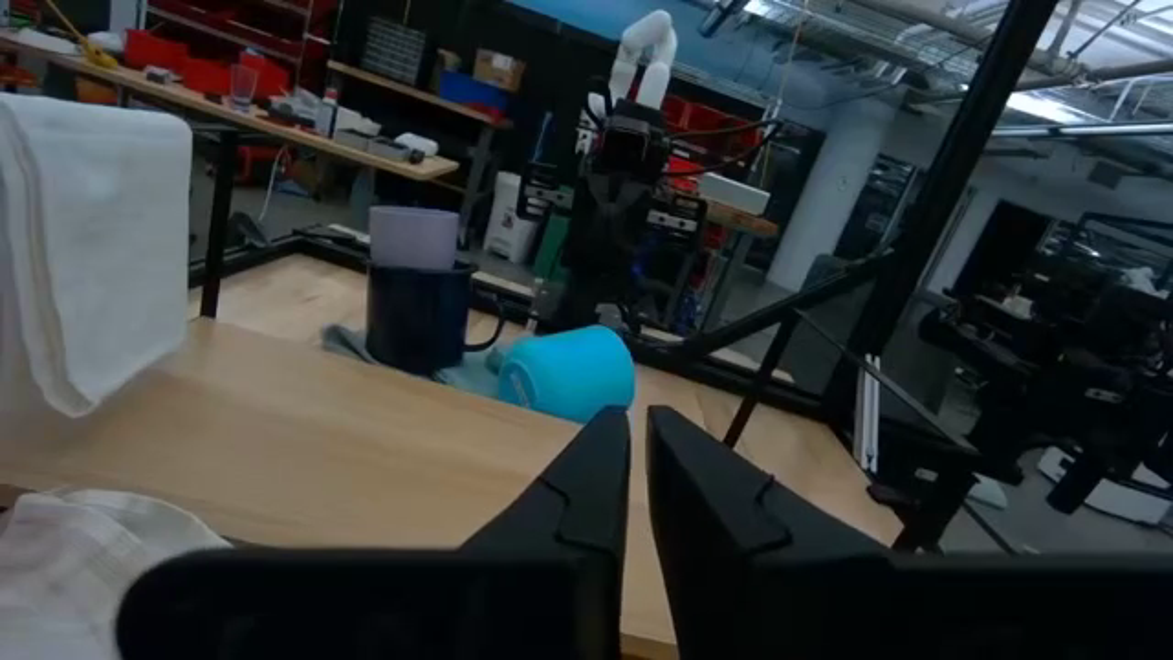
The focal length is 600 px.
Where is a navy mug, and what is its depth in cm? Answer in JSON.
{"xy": [416, 296], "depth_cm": 50.7}
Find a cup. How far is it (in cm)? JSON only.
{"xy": [246, 74], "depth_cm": 247.9}
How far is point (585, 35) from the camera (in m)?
4.97
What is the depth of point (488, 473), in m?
0.36
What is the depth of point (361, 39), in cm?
490.2
